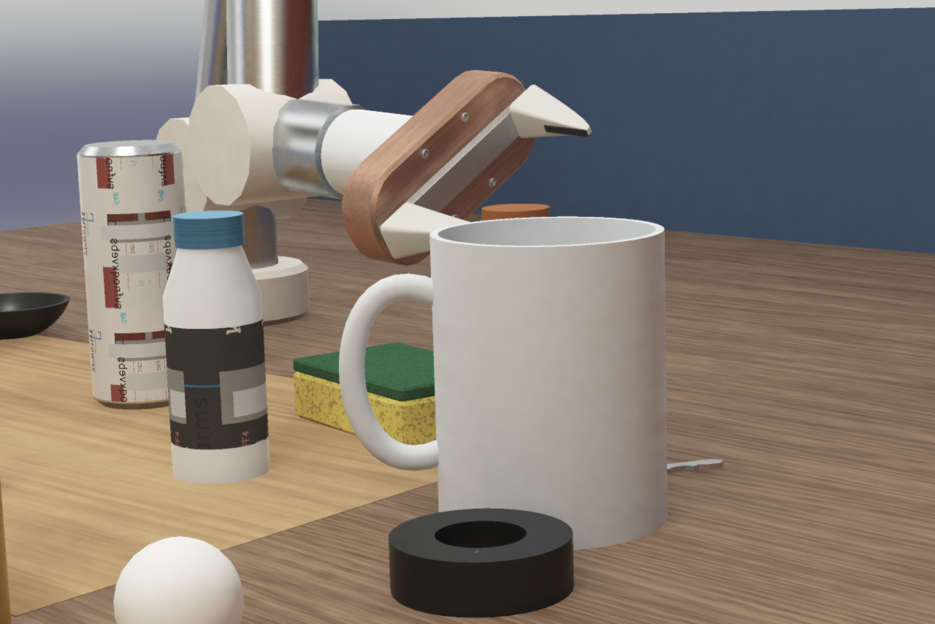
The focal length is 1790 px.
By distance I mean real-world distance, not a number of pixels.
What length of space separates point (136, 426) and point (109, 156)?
13.5 centimetres

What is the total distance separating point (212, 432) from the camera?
2.505 feet

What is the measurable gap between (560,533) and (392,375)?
23.2 centimetres

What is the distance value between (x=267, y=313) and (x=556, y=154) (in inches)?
22.08

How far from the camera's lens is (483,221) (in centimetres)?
72.0

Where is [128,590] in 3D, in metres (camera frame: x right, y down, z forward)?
(-0.102, 0.084, 0.541)

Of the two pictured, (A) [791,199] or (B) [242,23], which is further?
(A) [791,199]

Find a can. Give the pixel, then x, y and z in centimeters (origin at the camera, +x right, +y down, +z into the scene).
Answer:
[128, 264], at (-17.0, -2.4, 89.8)

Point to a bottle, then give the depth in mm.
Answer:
(215,353), 758 mm

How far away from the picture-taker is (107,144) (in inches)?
35.97

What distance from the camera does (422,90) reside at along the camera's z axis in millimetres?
1758

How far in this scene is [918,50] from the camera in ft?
4.460

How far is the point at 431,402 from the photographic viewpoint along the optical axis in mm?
816

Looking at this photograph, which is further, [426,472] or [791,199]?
[791,199]

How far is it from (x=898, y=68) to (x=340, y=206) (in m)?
0.648

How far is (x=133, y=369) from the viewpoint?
0.908 m

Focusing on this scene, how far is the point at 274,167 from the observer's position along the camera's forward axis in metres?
1.041

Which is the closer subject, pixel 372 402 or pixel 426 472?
pixel 426 472

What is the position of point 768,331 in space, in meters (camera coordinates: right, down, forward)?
(0.181, 0.012, 1.079)
